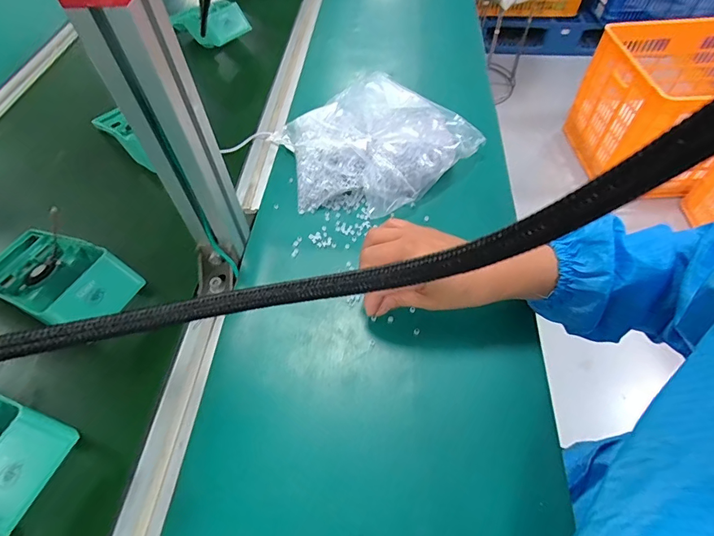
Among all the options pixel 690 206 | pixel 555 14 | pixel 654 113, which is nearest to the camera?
pixel 654 113

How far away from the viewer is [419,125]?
500mm

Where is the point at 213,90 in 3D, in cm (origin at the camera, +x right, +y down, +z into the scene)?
(-22.7, -28.1, 63.9)

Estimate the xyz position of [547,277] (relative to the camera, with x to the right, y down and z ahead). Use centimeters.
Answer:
(16.1, 0.8, 34.0)

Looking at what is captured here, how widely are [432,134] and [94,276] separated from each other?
39.6 cm

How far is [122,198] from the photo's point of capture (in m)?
0.584

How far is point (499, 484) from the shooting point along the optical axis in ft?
1.033

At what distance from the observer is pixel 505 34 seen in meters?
2.074

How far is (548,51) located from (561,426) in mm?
1930

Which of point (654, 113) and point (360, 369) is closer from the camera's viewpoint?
point (360, 369)

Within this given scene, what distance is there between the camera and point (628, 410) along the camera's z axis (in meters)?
1.082

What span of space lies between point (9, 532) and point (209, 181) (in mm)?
293

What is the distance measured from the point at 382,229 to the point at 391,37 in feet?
1.559

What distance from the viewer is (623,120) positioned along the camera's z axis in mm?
1359

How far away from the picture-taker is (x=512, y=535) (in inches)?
11.65

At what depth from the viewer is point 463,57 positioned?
650 millimetres

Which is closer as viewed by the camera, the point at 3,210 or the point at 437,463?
the point at 437,463

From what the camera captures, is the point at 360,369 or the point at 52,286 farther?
the point at 52,286

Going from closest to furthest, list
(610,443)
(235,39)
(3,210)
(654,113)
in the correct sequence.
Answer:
(610,443)
(3,210)
(235,39)
(654,113)

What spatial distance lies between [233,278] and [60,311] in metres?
0.149

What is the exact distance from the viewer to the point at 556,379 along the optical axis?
1168 millimetres

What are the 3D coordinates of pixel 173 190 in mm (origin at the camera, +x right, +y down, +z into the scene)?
(-158, -67, 347)

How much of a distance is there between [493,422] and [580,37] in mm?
2390
